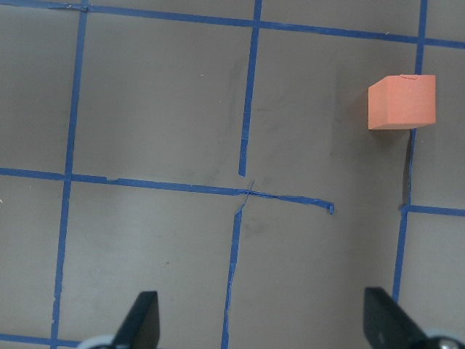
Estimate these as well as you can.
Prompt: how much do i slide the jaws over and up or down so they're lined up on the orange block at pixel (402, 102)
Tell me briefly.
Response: Slide 19.4 centimetres right and 12.0 centimetres up.

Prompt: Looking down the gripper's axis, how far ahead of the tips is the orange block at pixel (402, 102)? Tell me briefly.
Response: 27.3 centimetres forward.

